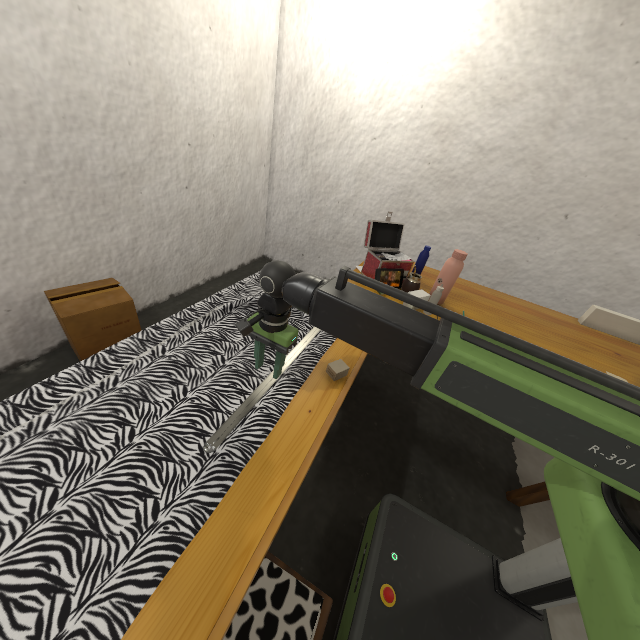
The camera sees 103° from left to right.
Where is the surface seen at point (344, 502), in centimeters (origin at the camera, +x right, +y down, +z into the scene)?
(11.3, 84.3, 117.9)

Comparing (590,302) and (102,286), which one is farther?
(590,302)

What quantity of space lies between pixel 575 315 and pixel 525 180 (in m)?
1.153

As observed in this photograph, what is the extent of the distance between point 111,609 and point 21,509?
0.222 metres

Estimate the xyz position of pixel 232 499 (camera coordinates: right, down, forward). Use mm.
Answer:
(-162, 332, 472)

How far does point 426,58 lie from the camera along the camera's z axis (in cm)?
175.5

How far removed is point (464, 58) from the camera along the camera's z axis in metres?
1.679

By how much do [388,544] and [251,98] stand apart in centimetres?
292.5

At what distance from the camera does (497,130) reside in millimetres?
1767

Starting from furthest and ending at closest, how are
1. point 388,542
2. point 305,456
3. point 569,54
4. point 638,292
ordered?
point 638,292 → point 569,54 → point 388,542 → point 305,456

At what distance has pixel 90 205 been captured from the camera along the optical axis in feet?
4.608

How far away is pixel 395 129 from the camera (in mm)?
2007

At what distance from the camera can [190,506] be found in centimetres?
45.1

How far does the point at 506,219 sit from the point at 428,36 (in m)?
1.351

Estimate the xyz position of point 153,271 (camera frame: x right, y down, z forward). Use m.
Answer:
(-1.240, -0.361, 1.901)

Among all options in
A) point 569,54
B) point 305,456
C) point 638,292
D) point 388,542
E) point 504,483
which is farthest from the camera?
point 638,292

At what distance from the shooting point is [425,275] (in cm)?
154.8

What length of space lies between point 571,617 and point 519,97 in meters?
2.713

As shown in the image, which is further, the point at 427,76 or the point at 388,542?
the point at 427,76

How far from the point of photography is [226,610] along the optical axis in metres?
0.365

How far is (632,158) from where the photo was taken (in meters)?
1.571

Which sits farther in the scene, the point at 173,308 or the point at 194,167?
the point at 173,308

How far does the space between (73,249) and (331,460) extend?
1814 mm
